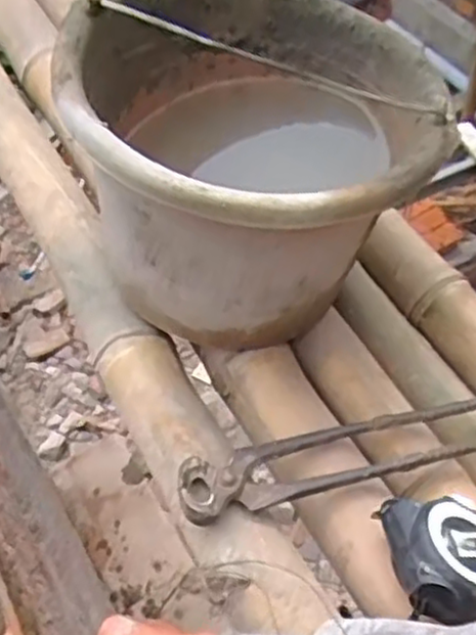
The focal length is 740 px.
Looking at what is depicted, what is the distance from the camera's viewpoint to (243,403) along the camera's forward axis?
23.07 inches

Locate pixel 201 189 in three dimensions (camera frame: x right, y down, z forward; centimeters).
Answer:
(-2.0, -7.1, 41.9)

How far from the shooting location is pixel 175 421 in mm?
549

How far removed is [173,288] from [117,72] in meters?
0.188

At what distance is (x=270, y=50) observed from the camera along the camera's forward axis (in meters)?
0.676

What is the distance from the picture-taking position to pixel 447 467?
53.9 centimetres

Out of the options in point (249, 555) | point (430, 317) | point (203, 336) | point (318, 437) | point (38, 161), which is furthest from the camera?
point (38, 161)

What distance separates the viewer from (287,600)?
1.508ft

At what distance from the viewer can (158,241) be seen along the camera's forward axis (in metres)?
0.495

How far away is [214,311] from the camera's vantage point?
1.801 ft

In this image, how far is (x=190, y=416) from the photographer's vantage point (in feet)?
1.836

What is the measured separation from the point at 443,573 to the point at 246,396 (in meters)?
0.213

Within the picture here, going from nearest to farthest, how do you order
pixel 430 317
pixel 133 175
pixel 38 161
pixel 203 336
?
pixel 133 175 → pixel 203 336 → pixel 430 317 → pixel 38 161

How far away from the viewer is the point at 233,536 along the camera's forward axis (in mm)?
484

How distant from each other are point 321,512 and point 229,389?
0.426ft

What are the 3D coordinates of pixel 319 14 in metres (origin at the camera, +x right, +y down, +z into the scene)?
(0.069, -0.254, 0.641)

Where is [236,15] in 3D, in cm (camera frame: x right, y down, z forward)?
(0.0, -25.8, 65.5)

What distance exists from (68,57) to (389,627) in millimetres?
388

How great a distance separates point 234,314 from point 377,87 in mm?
249

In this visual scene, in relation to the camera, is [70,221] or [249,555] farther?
[70,221]

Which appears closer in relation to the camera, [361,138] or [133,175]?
[133,175]

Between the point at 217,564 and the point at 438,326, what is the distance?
0.964 feet

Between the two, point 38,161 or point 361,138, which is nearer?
point 361,138
